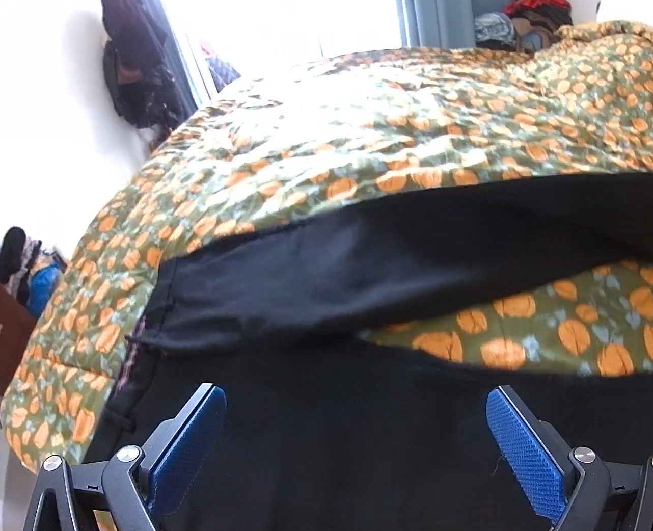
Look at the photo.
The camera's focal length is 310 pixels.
Checking: how far is the quilt at [409, 128] from my camera right now?
(A) 305.9 cm
(B) 105.6 cm
(C) 179.7 cm
(D) 62.0 cm
=> D
Checking: how far is the pants at [409, 266] from my camera right now?
(A) 30.7 cm
(B) 7.3 cm
(C) 15.0 cm
(D) 3.5 cm
=> A
Checking: how far is the spot at pixel [537, 108] from my camera right now?
(A) 18.0 cm
(B) 61.9 cm
(C) 9.7 cm
(D) 33.4 cm
=> B
Checking: how far is the spot at pixel [370, 83] from my camera right now?
(A) 163.7 cm
(B) 91.9 cm
=> B
